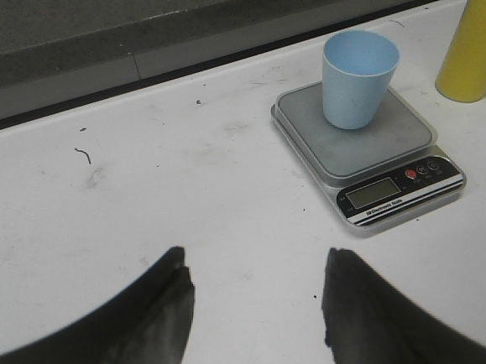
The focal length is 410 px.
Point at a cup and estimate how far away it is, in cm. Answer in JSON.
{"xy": [361, 59], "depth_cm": 44.2}
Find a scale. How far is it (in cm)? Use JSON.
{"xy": [384, 174], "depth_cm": 43.7}
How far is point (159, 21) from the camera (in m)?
0.498
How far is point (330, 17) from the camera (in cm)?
62.9
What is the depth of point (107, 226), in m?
0.423
